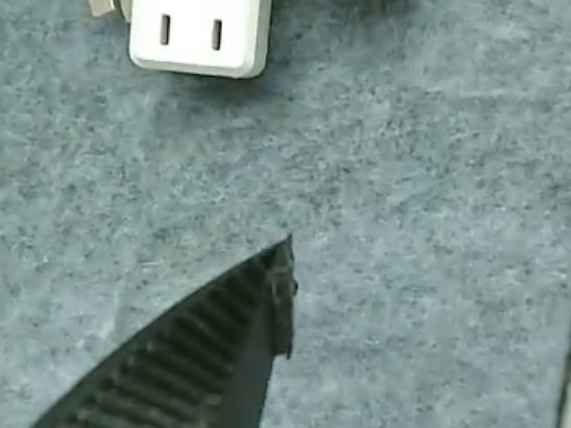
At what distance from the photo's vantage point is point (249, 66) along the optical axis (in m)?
0.16

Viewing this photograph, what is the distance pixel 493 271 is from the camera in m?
0.18

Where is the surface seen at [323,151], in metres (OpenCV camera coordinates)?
(0.010, -0.016, 0.180)

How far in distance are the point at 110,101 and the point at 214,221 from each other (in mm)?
42

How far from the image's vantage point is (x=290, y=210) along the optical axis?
0.18m

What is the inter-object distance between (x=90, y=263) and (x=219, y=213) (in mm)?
40

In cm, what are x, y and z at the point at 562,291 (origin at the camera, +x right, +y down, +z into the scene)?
(6.9, 1.9, 17.7)

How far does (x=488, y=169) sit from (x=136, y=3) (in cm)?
9.3

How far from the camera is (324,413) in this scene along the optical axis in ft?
0.65

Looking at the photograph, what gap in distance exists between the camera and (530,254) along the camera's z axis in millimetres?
176

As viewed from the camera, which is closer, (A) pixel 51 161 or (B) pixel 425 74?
(B) pixel 425 74

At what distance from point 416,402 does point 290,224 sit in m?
0.06

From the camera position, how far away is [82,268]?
7.85 inches

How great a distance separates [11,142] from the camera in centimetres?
19.4

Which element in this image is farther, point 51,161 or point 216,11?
point 51,161

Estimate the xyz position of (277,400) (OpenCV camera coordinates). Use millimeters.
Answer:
(-2, 50, 198)

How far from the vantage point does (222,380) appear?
0.319 ft

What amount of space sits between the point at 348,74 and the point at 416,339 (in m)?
0.07

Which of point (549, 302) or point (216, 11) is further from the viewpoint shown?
point (549, 302)

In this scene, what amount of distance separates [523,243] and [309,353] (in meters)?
0.06

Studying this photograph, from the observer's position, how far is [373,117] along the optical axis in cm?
17.5
